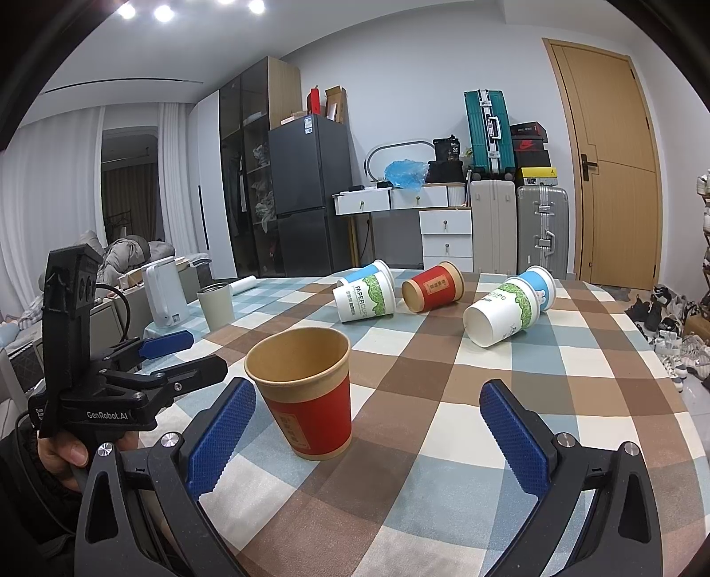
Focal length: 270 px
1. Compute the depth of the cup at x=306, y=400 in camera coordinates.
5.9 in
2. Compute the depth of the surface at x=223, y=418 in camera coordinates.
3.1 in
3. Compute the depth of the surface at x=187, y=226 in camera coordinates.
110.7 in
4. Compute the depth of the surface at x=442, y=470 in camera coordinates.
6.3 in
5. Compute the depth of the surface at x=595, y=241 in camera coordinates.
65.0 in
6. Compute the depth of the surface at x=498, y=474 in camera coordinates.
5.7 in
